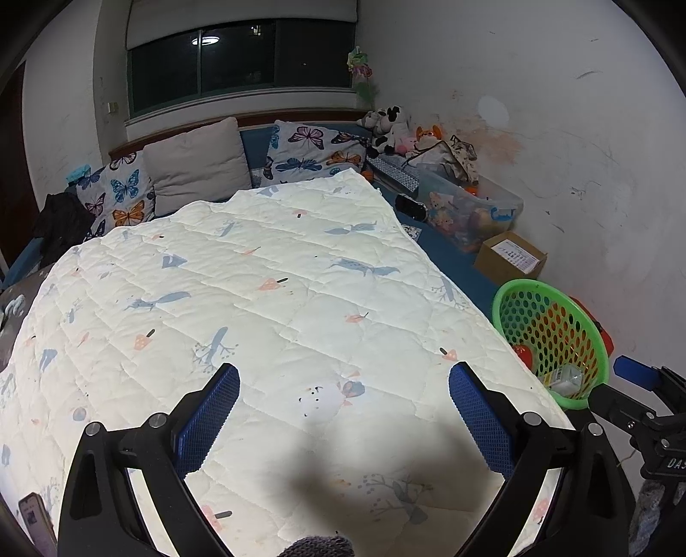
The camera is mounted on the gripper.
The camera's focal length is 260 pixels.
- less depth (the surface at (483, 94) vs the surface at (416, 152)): The surface at (483, 94)
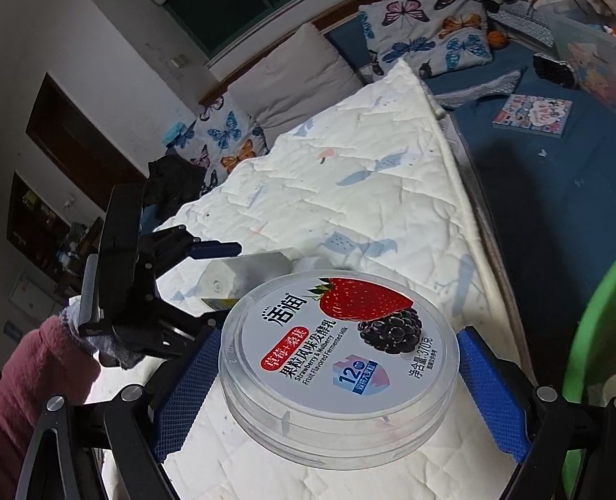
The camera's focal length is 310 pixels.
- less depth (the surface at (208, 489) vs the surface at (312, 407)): The surface at (312, 407)
